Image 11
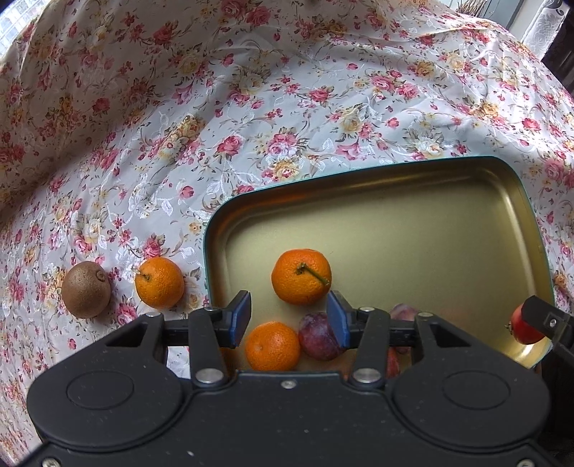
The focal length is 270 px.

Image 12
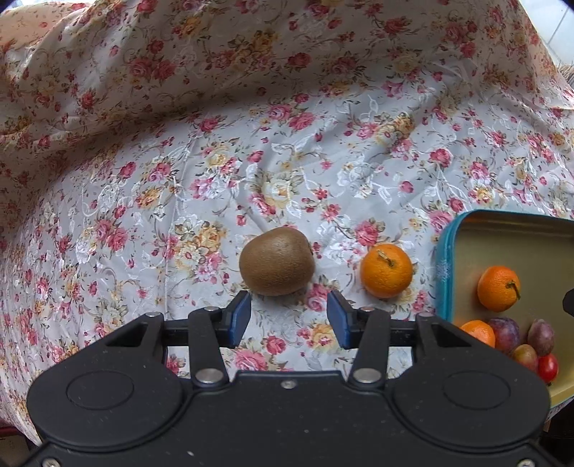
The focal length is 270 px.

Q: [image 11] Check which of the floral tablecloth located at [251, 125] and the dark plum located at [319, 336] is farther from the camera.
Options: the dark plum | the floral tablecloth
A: the floral tablecloth
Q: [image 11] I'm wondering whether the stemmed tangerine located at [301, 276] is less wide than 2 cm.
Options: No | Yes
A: No
